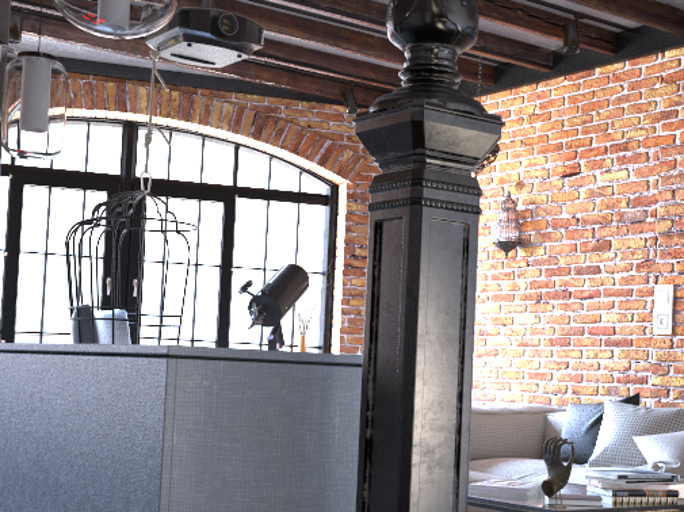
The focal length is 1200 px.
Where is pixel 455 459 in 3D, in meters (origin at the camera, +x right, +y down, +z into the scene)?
(0.20, 0.35, 2.06)

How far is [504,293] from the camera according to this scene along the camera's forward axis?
719 centimetres

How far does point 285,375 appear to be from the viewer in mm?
2256

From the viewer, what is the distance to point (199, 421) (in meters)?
2.15

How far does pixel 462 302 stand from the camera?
2.09 metres

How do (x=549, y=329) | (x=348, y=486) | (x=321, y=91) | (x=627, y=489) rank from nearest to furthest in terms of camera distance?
(x=348, y=486) < (x=627, y=489) < (x=549, y=329) < (x=321, y=91)

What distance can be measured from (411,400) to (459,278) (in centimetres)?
24

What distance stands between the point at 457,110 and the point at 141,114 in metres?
6.13

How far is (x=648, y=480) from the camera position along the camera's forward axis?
395 cm

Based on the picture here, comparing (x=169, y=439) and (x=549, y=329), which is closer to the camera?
(x=169, y=439)

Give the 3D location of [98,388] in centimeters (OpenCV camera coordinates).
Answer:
(-47, 26, 238)

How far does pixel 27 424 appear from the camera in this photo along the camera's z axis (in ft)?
8.81

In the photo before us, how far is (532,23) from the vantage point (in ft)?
20.3

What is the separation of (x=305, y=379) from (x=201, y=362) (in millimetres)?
220

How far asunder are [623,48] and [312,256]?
3973cm

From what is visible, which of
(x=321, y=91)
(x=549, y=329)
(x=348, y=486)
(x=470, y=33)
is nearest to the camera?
(x=470, y=33)

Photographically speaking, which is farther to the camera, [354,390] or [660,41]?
[660,41]

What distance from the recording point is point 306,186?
152ft

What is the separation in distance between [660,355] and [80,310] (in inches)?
119

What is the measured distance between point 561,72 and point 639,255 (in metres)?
1.25

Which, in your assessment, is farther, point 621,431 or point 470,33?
point 621,431

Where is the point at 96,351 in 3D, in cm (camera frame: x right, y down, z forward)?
(-48, 19, 240)

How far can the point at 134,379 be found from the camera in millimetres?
2238
